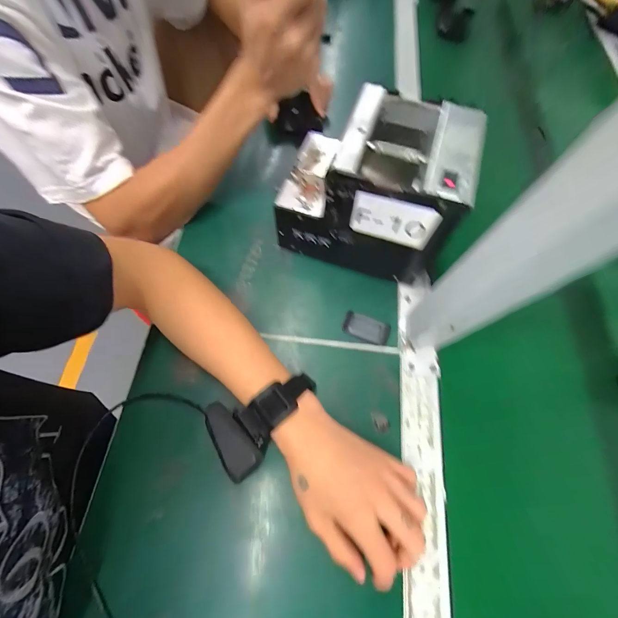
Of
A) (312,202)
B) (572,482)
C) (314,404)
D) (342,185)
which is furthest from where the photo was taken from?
(572,482)

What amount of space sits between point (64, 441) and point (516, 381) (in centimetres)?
57.6

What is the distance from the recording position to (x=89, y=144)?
0.31 meters

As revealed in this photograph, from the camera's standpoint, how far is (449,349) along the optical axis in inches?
18.33

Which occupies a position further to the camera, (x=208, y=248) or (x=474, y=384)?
(x=474, y=384)

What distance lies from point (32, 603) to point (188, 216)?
403 mm

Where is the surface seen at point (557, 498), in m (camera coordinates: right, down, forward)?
(0.327, 0.249, 0.374)

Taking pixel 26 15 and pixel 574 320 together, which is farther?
pixel 574 320

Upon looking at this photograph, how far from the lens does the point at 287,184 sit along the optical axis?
319 mm

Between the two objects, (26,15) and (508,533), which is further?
(508,533)

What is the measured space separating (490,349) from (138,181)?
55.8cm

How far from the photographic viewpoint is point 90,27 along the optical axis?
1.108ft

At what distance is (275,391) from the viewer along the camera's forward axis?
10.56 inches

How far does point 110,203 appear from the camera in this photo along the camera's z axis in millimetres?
391

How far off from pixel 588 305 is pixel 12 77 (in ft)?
2.29

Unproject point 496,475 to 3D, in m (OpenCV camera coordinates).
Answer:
(0.274, 0.244, 0.416)

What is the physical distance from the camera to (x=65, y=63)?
0.958ft

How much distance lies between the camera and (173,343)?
300 mm

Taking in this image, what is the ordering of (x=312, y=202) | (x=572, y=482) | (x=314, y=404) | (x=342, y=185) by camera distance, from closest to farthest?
1. (x=342, y=185)
2. (x=314, y=404)
3. (x=312, y=202)
4. (x=572, y=482)

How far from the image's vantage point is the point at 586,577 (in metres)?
0.32

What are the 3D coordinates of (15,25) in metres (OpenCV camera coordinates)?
(-0.265, -0.256, 0.257)

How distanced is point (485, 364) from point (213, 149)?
1.617ft

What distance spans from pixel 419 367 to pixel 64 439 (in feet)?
1.23
